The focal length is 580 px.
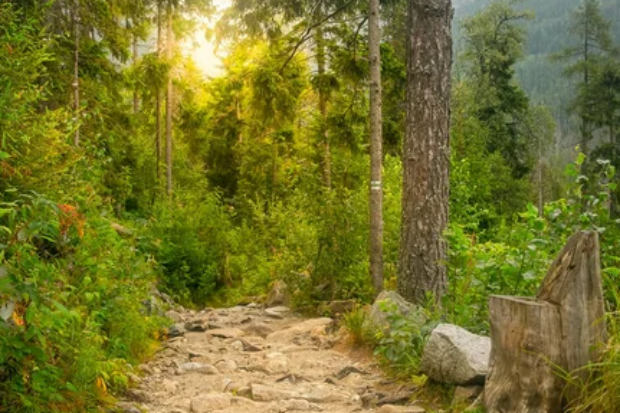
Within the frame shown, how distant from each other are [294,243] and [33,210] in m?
9.45

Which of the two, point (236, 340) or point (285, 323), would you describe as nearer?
point (236, 340)

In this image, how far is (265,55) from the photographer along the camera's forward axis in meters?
12.6

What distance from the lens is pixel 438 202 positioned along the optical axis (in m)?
8.45

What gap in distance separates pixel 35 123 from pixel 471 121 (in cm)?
2592

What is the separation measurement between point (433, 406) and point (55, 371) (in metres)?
3.36

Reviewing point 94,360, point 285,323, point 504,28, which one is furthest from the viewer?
point 504,28

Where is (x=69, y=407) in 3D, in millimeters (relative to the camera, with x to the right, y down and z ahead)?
(-2043, 1715, 4970)

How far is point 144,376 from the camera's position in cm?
721

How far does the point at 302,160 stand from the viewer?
1966 cm

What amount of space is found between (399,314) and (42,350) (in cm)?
461

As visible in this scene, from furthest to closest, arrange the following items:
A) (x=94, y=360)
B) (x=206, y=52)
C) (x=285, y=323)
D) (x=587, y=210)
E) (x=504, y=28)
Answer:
(x=504, y=28) → (x=206, y=52) → (x=285, y=323) → (x=587, y=210) → (x=94, y=360)

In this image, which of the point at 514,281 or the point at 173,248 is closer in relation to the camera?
the point at 514,281

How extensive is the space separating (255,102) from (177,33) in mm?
15356

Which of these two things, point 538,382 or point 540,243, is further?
point 540,243

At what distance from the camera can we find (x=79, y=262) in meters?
5.92

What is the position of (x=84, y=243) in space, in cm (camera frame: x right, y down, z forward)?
(-229, 38, 597)

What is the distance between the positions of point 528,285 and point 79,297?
4706mm

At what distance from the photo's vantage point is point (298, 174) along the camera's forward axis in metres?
17.1

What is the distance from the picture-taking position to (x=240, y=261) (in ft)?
63.4

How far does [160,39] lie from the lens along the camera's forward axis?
25.6 meters

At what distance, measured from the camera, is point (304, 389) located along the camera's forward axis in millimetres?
6807

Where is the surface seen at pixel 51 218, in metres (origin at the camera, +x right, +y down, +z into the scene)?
(-1.90, 0.09, 4.33)
